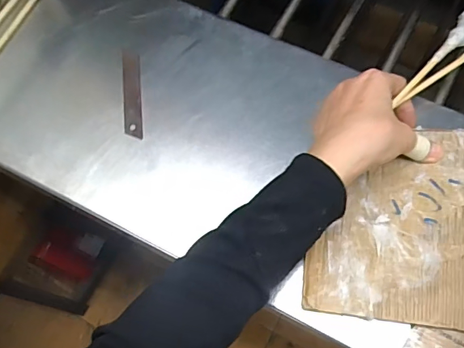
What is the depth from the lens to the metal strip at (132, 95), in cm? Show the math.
Edge pixels: (130, 52), (134, 138)
Physical size across the view ≈ 8.2 cm
Size in the image = √((134 - 130)² + (138 - 52)²) = 86 px
Focal length ≈ 450 px
Distance = focal length × physical size / size in the image = 450 × 8.2 / 86 = 42.9 cm
